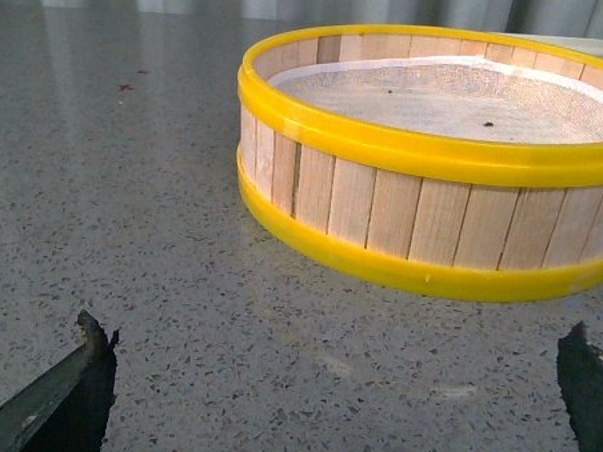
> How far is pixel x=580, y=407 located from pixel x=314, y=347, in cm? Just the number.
10.9
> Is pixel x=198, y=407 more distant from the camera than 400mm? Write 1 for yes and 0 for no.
0
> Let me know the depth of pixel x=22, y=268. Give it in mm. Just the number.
221
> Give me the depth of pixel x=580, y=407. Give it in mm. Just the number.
93
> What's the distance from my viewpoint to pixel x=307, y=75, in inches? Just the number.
13.9
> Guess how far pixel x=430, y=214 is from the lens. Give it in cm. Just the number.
20.4
